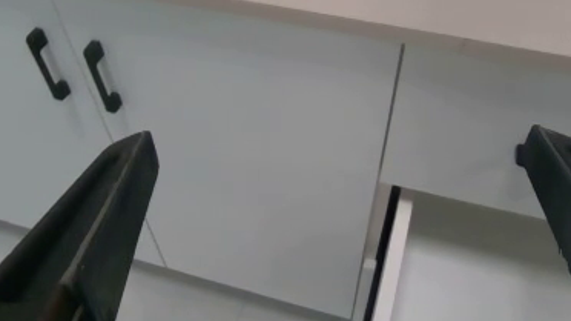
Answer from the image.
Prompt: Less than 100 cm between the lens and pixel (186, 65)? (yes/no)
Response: yes

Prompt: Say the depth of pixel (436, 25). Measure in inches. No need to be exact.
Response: about 17 in

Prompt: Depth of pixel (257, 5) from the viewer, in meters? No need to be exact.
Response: about 0.46 m

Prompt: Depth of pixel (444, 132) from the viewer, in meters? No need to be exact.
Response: about 0.54 m

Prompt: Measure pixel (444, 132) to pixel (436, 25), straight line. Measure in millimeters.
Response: about 139 mm

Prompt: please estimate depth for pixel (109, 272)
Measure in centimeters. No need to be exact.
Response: about 10 cm

